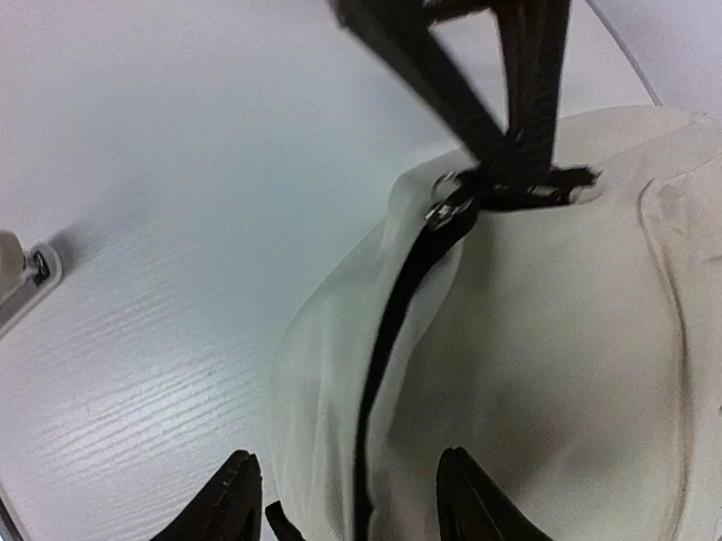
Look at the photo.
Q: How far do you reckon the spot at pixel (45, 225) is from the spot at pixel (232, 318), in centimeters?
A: 14.3 cm
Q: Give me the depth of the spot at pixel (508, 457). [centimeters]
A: 19.7 cm
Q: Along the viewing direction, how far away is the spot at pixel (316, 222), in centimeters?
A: 22.8 cm
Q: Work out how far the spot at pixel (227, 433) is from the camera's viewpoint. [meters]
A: 0.199 m
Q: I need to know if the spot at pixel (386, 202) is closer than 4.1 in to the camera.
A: No
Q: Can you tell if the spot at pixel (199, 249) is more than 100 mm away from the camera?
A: Yes
